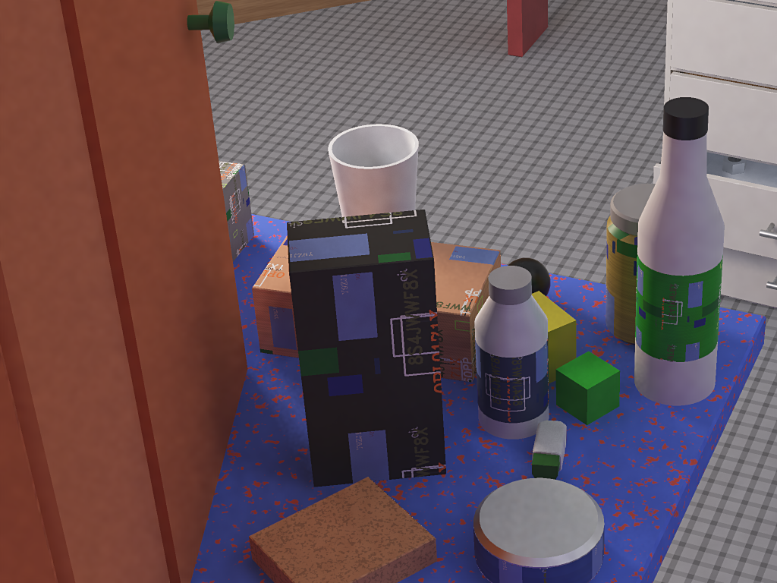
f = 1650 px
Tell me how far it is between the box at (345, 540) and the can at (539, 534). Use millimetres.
128
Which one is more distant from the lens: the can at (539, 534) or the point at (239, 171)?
point at (239, 171)
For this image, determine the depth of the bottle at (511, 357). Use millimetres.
1151
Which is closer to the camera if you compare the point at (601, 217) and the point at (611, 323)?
point at (611, 323)
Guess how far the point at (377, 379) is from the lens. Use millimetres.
1113
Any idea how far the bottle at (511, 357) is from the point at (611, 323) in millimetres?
155
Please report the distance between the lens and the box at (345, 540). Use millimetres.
1083
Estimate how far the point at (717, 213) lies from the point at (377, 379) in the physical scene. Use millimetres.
263
